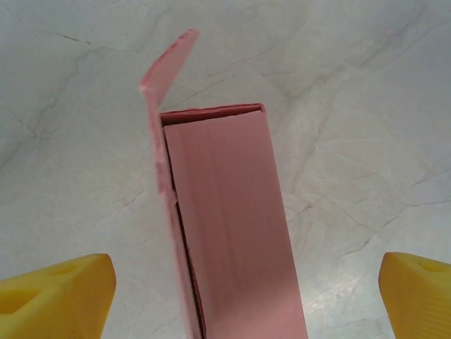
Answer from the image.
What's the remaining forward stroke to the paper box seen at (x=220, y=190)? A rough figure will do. Ignoring sideways offset, the paper box seen at (x=220, y=190) is ahead of the fingertips along the gripper's pointing direction by 2 cm.
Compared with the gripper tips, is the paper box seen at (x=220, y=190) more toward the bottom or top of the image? The paper box seen at (x=220, y=190) is closer to the top edge than the gripper tips.
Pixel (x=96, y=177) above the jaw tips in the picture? Yes.
